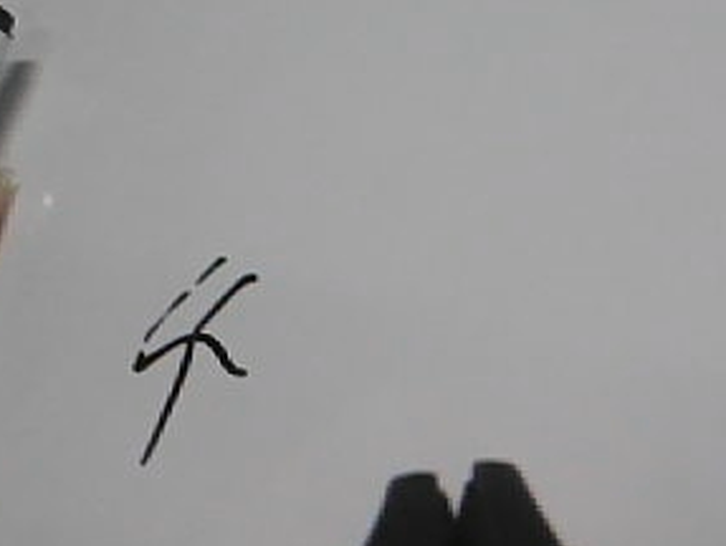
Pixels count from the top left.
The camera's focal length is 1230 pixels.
The estimated depth of the point at (135,97) from the camera is 15.4 inches.
The point at (441,150) appears at a camera distance of 12.7 inches.
The point at (671,243) is at a depth of 11.0 inches.
The distance separating the point at (638,223) and the point at (529,350) is roughly 1.5 inches.
Looking at the point at (216,203) and the point at (638,223), what sits nearer the lens is the point at (638,223).
The distance from the camera to the point at (704,420) is 10.2 inches.
